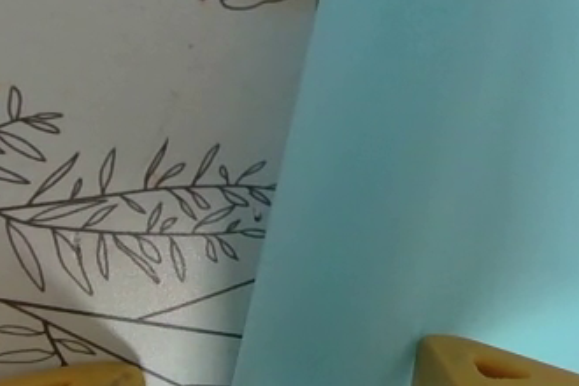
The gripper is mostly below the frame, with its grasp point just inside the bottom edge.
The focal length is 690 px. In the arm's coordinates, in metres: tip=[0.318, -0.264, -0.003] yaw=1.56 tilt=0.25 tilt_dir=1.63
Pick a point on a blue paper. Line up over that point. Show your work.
Blue paper: at (551, 158)
Going straight down, the gripper lands at: (264, 373)
Offset right in the picture ~ 0.039 m
Offset up in the picture ~ 0.028 m
Picture right, in the arm's axes = (cos(yaw), sin(yaw)) = (cos(1.56), sin(1.56)) = (0.011, 1.000)
Picture up, in the arm's axes = (-sin(yaw), cos(yaw)) = (-1.000, 0.011)
Move = offset right * picture right + offset up * picture up = 0.039 * (0.011, 1.000) + 0.028 * (-1.000, 0.011) = (-0.028, 0.039) m
New position = tip + move = (0.318, -0.264) + (-0.028, 0.039) = (0.290, -0.225) m
Distance to move = sqrt((-0.028)**2 + 0.039**2) = 0.048 m
Already lined up (within 0.02 m)? 0.048 >= 0.02, so no
